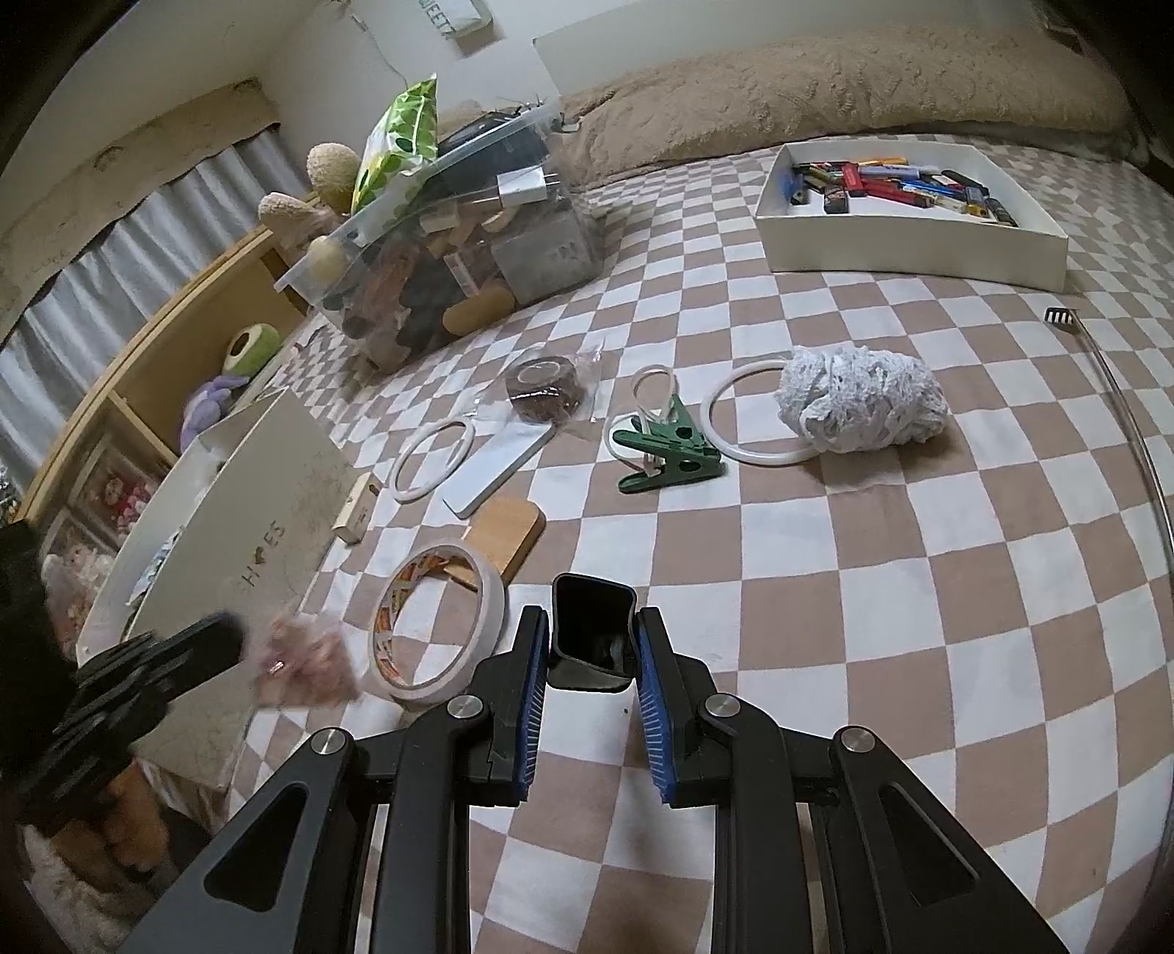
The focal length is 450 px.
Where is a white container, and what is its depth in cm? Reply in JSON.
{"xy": [878, 236], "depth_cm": 23.8}
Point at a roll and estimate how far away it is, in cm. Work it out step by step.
Pixel: (544, 389)
Opposite edges: (513, 405), (577, 377)
Size in the image = √((577 - 513)² + (405 - 377)²) = 70 px
Real size ≈ 4.5 cm
Depth = focal length · real size / size in the image = 450 · 4.5 / 70 = 28.9 cm
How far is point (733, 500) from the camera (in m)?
0.197
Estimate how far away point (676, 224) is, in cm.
44.0
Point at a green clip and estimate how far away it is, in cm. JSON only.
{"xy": [682, 448], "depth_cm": 20.8}
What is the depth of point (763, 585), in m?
0.166
